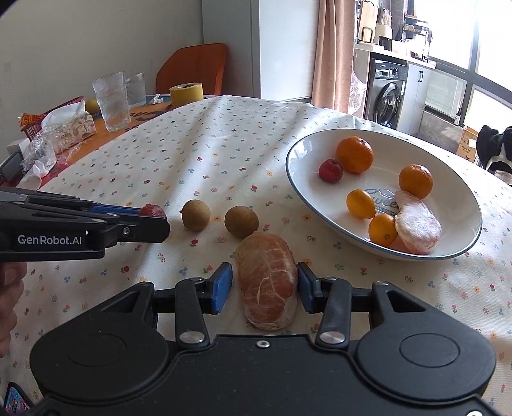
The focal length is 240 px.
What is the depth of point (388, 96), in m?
1.500
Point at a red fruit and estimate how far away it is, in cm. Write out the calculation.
Location: (329, 171)
Opposite edges: (322, 162), (339, 179)
Apparent size = sqrt((339 - 322)**2 + (179 - 162)**2) = 24 px
Actual size ~ 2.5 cm
Distance from the camera = focal length * actual size / apparent size = 240 * 2.5 / 24 = 25.0 cm
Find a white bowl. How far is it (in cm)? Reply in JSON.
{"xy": [450, 201], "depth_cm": 19.9}
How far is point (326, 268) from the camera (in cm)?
17.3
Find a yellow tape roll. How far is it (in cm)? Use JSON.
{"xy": [189, 93], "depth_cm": 48.8}
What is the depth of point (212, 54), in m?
0.966
